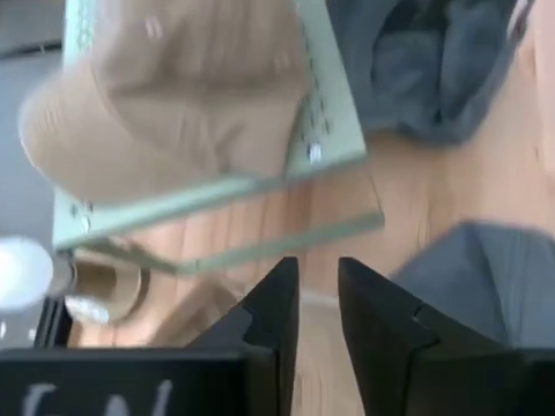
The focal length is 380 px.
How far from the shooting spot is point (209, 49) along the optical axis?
19.2 cm

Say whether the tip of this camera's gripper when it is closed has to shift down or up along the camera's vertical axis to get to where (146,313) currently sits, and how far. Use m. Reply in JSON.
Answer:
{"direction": "down", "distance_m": 0.093}

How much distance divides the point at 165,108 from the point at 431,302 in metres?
0.227

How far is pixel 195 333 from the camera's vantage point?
1.198 feet

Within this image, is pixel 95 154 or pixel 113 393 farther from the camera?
pixel 95 154

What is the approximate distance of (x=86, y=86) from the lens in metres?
0.212

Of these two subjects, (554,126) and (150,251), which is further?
(150,251)

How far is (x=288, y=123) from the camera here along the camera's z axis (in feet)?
0.710

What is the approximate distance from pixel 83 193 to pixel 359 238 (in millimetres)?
231

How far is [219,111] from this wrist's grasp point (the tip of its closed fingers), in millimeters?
136

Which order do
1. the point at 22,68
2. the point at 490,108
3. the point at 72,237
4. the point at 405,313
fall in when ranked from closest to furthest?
1. the point at 405,313
2. the point at 72,237
3. the point at 490,108
4. the point at 22,68

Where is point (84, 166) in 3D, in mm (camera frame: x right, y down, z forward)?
(-124, -27, 244)

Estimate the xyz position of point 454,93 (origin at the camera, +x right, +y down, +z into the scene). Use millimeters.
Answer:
(156, -101, 325)

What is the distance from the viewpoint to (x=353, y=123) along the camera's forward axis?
21.8cm

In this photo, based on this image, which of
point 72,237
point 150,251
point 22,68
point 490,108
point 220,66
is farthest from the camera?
point 22,68

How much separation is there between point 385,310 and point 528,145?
33.1 centimetres

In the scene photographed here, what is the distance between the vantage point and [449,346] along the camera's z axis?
58 mm

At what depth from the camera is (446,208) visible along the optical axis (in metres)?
0.331

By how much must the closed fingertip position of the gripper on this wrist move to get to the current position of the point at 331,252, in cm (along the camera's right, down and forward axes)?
(3.8, 2.2, 24.6)

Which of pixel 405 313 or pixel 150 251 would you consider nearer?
pixel 405 313

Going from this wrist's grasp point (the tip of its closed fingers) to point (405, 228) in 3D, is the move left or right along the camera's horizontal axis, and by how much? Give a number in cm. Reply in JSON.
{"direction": "right", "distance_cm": 10.4}

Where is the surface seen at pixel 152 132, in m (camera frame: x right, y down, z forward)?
(-0.073, -0.044, 0.221)

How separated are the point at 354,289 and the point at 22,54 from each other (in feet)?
8.845

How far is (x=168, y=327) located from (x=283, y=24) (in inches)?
11.10

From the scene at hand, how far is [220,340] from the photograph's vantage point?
0.201 ft

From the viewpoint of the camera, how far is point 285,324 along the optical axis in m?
0.068

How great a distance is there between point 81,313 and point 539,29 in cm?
55.2
